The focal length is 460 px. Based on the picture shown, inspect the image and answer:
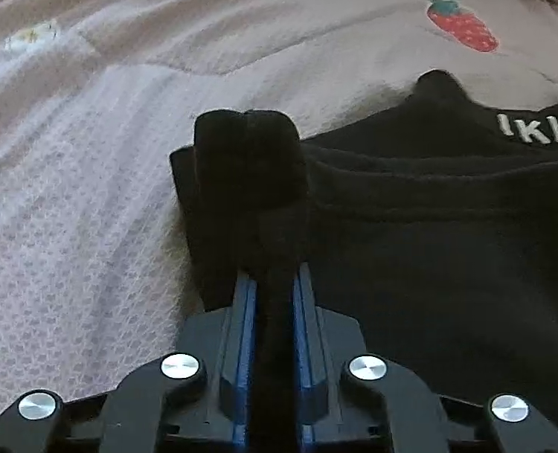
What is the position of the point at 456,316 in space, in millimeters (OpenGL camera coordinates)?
(55, -29, -133)

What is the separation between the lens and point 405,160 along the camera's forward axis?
19.3 cm

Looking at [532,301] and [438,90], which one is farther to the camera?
[438,90]

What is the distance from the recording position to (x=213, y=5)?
258 millimetres

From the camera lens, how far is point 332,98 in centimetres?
22.9

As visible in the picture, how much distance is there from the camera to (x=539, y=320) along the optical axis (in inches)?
5.27

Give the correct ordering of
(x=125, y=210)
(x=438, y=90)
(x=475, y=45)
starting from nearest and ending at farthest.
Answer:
(x=125, y=210) → (x=438, y=90) → (x=475, y=45)

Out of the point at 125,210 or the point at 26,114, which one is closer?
the point at 125,210

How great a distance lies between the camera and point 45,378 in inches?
5.09

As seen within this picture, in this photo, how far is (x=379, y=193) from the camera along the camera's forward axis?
0.16m

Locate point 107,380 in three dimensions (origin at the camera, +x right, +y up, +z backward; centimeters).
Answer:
(-5.3, -4.9, -13.1)

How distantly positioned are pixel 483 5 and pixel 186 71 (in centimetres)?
28.3

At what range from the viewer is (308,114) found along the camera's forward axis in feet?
0.72

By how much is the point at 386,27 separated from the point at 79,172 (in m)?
0.22

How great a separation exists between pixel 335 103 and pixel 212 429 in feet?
0.62

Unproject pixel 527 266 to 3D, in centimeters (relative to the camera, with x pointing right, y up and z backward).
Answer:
(9.0, -1.7, -15.0)

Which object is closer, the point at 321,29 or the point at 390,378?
the point at 390,378

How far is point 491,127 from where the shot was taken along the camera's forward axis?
0.732 feet

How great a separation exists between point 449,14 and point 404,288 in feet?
0.91

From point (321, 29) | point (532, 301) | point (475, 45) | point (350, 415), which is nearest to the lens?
point (350, 415)

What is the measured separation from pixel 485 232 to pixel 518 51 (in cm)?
23.4

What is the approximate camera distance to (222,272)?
0.420 feet

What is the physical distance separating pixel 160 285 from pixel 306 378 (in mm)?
85
